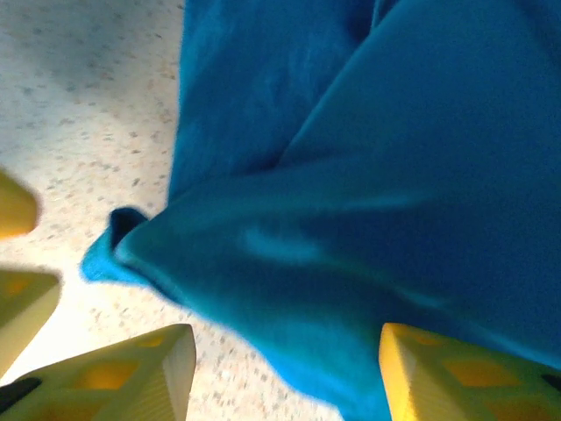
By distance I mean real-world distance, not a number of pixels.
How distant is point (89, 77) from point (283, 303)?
5.53 inches

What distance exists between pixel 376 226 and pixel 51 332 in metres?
0.201

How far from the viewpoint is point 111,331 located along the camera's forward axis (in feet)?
0.604

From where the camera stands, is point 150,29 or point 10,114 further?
point 10,114

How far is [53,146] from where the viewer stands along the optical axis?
170 millimetres

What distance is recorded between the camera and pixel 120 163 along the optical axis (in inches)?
6.36

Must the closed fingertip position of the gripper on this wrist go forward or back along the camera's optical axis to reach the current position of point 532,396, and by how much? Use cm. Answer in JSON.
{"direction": "back", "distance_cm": 3.6}

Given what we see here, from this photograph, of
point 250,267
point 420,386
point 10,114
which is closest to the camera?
point 420,386

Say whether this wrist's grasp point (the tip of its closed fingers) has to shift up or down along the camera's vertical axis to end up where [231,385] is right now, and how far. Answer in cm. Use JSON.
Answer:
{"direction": "down", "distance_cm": 5.1}

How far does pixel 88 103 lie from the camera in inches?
6.28

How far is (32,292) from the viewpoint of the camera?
0.080 m

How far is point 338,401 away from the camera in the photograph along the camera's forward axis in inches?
4.43

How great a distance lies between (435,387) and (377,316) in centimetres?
3.2

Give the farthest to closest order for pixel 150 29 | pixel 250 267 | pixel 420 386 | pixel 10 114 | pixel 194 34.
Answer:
pixel 10 114, pixel 150 29, pixel 194 34, pixel 250 267, pixel 420 386

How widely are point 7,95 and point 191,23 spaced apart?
0.382ft

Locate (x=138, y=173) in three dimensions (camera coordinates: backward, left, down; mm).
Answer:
(-160, 67, -19)

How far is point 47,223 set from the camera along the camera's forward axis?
7.12 inches

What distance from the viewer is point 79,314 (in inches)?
7.41

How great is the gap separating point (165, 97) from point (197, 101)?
51mm

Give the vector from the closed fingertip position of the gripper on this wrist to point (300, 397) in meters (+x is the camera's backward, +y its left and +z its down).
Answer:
(-0.068, -0.007, 0.052)

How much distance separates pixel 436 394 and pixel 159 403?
0.177ft

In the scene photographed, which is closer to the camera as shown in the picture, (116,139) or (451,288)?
(451,288)

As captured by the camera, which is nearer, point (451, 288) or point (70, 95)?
point (451, 288)

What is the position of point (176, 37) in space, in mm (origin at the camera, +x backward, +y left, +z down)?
(-142, 44, -74)

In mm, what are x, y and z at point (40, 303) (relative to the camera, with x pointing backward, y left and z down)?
(-82, 58, 22)

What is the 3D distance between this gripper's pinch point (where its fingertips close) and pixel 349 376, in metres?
0.022

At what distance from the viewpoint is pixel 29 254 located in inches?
7.44
